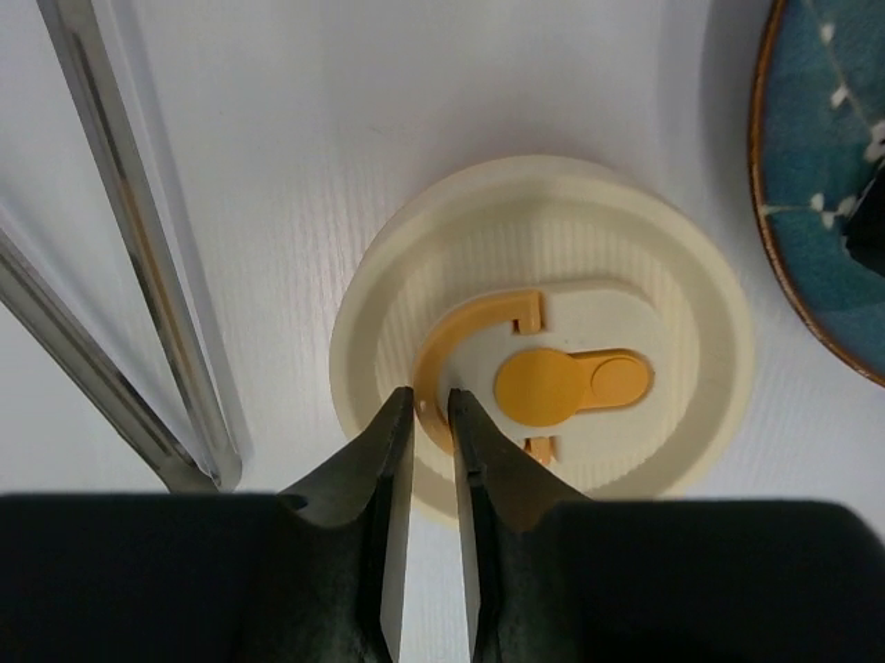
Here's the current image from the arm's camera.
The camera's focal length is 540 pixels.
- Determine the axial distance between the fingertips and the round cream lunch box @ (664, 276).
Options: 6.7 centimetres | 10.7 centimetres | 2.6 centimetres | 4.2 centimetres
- 2.6 centimetres
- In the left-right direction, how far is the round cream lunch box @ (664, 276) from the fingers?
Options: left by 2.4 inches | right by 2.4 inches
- right by 2.4 inches
